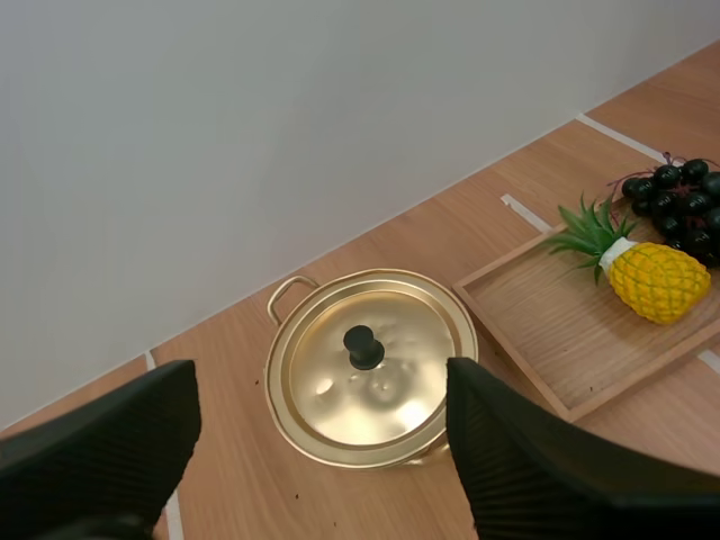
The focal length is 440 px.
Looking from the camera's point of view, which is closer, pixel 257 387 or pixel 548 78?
pixel 257 387

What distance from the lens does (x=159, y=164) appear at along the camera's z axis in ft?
1.245

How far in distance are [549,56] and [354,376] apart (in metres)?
0.420

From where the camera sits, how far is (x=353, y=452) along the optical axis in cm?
29.8

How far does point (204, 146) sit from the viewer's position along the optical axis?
387mm

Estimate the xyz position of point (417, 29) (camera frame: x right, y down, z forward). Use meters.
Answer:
(0.046, -0.223, 0.405)

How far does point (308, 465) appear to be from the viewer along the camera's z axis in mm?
374

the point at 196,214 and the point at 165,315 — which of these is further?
the point at 165,315

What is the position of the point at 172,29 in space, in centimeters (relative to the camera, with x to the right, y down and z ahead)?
(-14.5, -17.8, 32.2)

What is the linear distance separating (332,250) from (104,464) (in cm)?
45.7

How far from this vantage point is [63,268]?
400mm

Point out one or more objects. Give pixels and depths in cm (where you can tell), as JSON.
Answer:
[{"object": "small black knob", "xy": [362, 345], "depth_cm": 31.7}, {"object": "loop handle", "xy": [289, 290]}]

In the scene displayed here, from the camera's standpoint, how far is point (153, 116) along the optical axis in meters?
0.353

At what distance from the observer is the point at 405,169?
50.4cm

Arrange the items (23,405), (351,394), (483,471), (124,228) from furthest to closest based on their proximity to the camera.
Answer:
(23,405)
(124,228)
(351,394)
(483,471)

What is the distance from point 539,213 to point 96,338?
1.645 ft

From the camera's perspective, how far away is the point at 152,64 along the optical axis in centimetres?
33.0

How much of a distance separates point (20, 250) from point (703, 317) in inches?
22.80
